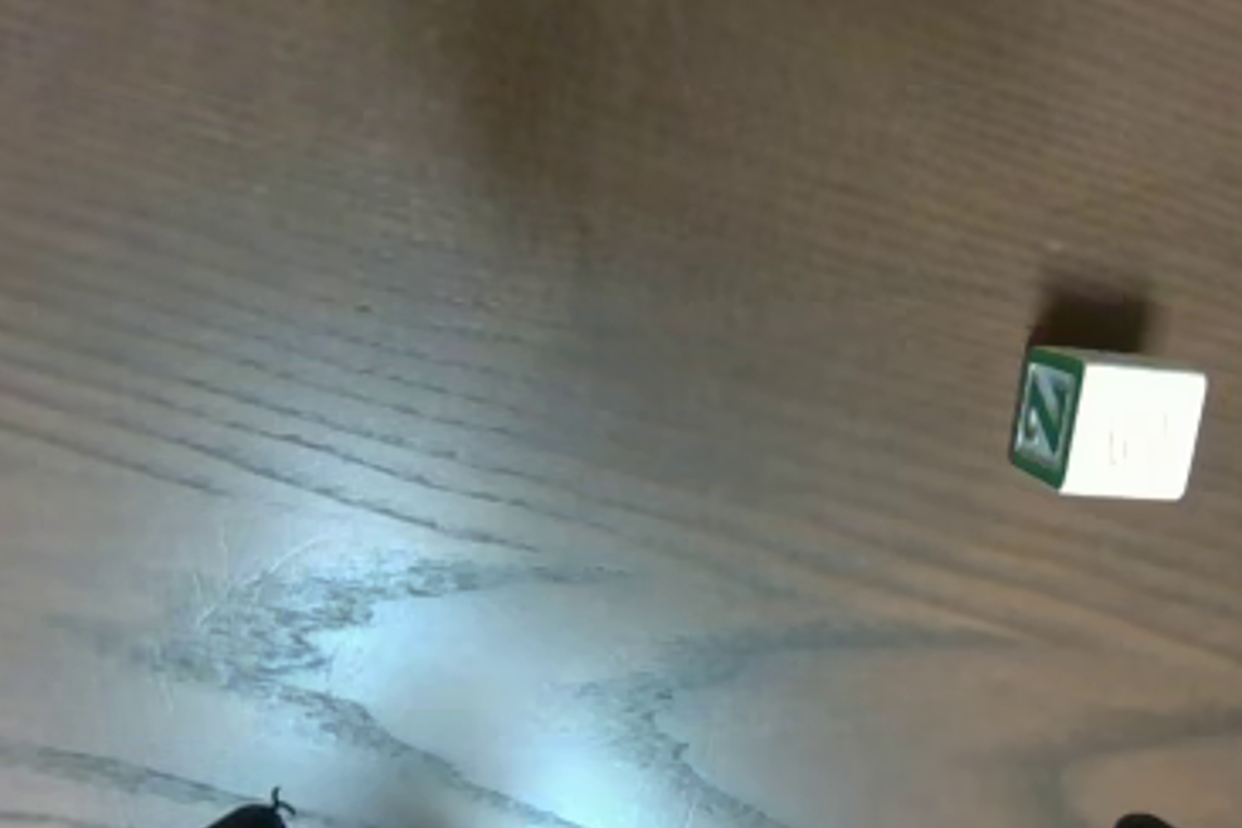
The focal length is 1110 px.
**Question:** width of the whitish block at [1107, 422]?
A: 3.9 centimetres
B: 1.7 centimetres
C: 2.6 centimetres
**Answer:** A

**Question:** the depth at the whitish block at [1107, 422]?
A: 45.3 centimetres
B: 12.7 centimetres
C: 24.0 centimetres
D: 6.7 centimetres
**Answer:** C

